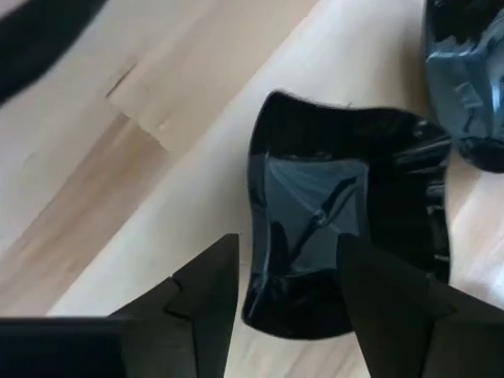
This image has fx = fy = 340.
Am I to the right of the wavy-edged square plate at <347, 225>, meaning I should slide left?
No
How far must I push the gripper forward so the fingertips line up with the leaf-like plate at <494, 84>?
8.2cm
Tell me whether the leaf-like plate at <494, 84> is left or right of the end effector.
Right
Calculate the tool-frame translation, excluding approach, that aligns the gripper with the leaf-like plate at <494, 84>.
Right 10.8cm, up 4.9cm
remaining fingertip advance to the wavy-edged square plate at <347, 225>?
2.5cm
